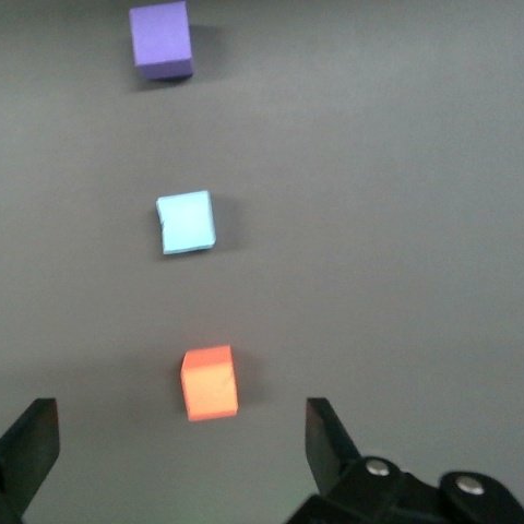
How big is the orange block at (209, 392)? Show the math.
Real span ~ 8.6 cm
Edges: (204, 349), (213, 417)
Span in pixels = sqrt((213 - 204)**2 + (417 - 349)**2) = 69 px
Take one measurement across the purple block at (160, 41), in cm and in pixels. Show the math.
Real span ~ 6.2 cm
Edges: (134, 44), (189, 38)
Span in pixels = sqrt((189 - 134)**2 + (44 - 38)**2) = 55 px
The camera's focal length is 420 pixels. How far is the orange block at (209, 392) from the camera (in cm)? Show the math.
Depth = focal length * real span / span in pixels = 420 * 8.6 / 69 = 52.3 cm
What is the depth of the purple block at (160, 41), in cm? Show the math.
Depth = focal length * real span / span in pixels = 420 * 6.2 / 55 = 47.3 cm
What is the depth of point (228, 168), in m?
0.54
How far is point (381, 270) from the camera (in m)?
0.55
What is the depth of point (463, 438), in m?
0.58
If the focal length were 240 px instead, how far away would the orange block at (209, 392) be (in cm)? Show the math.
Depth = focal length * real span / span in pixels = 240 * 8.6 / 69 = 29.9 cm
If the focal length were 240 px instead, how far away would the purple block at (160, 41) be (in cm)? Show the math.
Depth = focal length * real span / span in pixels = 240 * 6.2 / 55 = 27.1 cm
